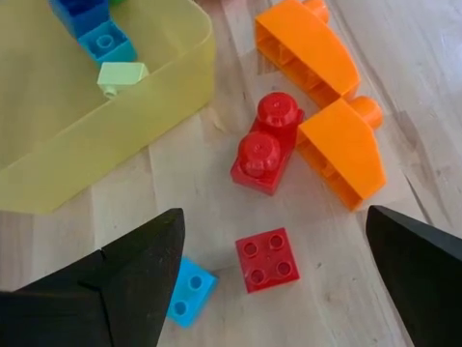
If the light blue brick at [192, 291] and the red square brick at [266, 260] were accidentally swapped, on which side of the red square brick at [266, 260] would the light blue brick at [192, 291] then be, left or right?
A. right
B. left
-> A. right
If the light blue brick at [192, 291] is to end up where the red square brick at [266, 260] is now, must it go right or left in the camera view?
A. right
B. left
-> A. right
